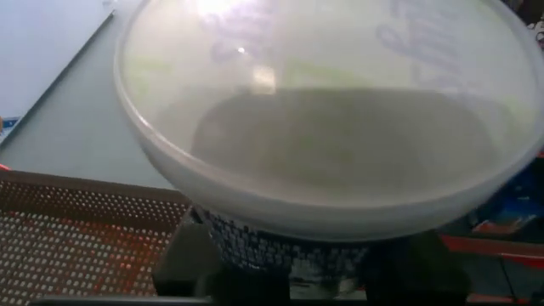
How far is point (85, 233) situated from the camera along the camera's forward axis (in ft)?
1.40

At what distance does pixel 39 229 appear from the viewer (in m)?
0.43

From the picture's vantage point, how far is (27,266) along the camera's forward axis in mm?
399

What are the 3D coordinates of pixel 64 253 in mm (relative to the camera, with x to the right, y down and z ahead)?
(-305, 142, 410)

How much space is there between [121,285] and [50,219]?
167 millimetres

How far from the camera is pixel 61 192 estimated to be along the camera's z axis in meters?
0.40

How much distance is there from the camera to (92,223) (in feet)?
1.42

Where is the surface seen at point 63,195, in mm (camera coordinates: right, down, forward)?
(-304, 55, 407)

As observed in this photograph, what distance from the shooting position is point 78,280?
0.39 meters

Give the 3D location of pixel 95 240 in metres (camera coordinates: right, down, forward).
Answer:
(-0.265, 0.126, 0.420)

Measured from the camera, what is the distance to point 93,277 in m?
0.39

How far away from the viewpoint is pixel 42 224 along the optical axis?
0.43 metres

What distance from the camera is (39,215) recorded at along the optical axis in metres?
0.44
